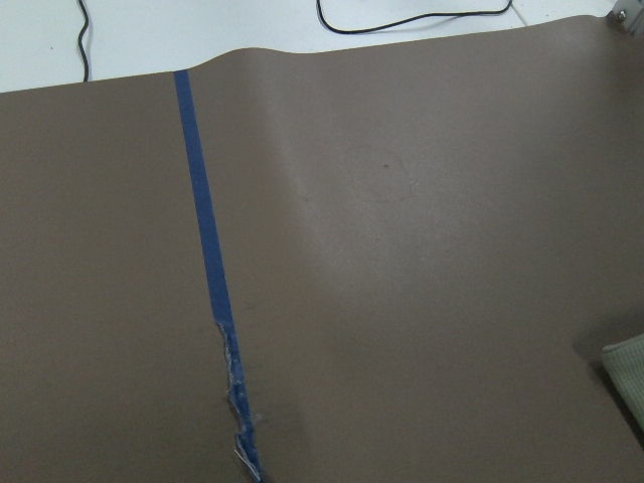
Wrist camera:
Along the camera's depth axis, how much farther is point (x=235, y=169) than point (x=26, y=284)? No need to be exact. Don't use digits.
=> Five centimetres.
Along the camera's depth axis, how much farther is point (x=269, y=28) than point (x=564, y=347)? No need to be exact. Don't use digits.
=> Twenty-eight centimetres.
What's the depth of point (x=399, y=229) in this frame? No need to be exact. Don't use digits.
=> Twenty-nine centimetres.
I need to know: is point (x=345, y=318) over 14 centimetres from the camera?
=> Yes.
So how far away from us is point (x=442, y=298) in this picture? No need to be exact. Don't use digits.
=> Twenty-seven centimetres.
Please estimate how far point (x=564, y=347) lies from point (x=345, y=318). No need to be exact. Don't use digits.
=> Twelve centimetres.
